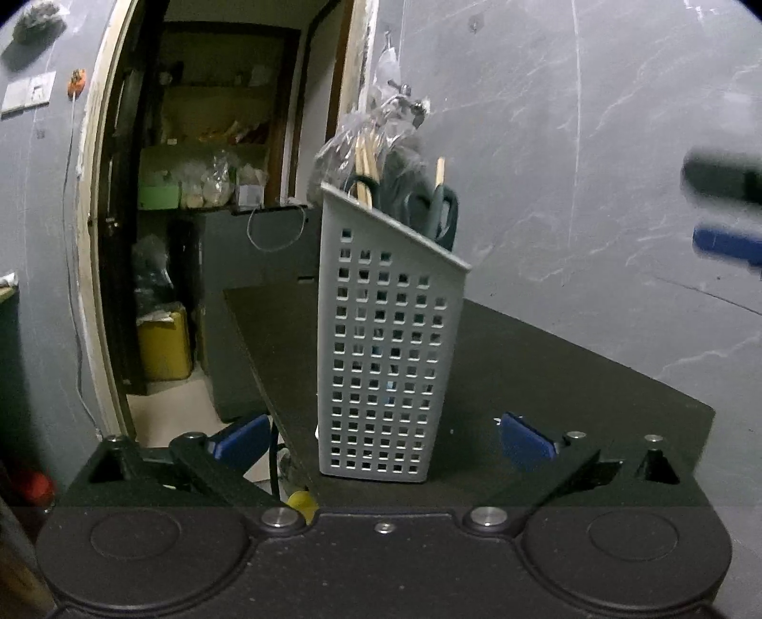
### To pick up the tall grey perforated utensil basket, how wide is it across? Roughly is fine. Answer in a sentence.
To fit around the tall grey perforated utensil basket, the fingers should spread 7 cm.

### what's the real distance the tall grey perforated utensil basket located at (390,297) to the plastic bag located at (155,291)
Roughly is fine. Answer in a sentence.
The direct distance between the tall grey perforated utensil basket located at (390,297) and the plastic bag located at (155,291) works out to 180 cm.

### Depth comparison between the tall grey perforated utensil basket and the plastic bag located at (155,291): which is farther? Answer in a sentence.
Of the tall grey perforated utensil basket and the plastic bag located at (155,291), the camera is farther from the plastic bag.

